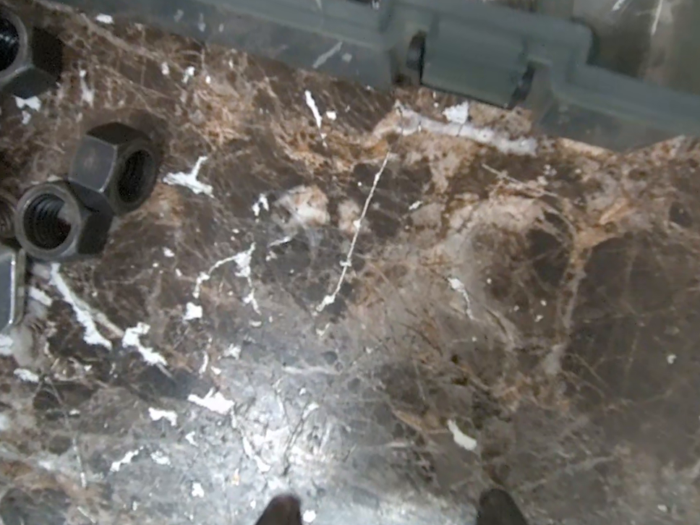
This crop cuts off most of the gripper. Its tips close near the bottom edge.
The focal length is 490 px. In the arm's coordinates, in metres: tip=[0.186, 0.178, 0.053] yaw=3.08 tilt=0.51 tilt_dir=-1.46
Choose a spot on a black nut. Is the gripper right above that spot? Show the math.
Black nut: at (113, 171)
Spot straight below the gripper: (400, 437)
Offset right in the image ~ -0.072 m
Offset up in the image ~ 0.070 m
Image right, in the arm's axes = (cos(yaw), sin(yaw)) = (cos(3.08), sin(3.08)) = (-0.998, 0.062)
Image up, in the arm's axes = (-sin(yaw), cos(yaw)) = (-0.062, -0.998)
Move = offset right * image right + offset up * image up = -0.072 * (-0.998, 0.062) + 0.070 * (-0.062, -0.998) = (0.068, -0.074) m
Target = tip + move = (0.186, 0.178) + (0.068, -0.074) = (0.254, 0.104) m
Distance to move = sqrt(0.068**2 + (-0.074)**2) = 0.100 m
Lined up (within 0.02 m)? 0.100 >= 0.02, so no
